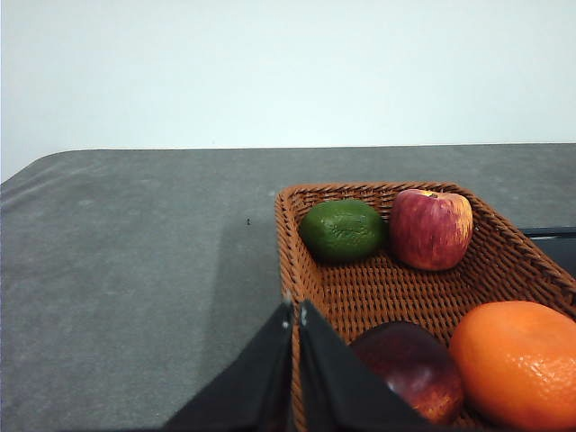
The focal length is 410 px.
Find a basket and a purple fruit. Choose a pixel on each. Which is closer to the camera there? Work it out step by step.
Basket: pixel (379, 292), depth ≈ 34.5 cm
Purple fruit: pixel (408, 367), depth ≈ 20.3 cm
Compare the depths: 20.3 < 34.5
Closer to the camera: purple fruit
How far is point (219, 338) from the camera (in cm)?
31.0
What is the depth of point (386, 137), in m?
0.764
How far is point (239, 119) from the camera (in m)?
0.722
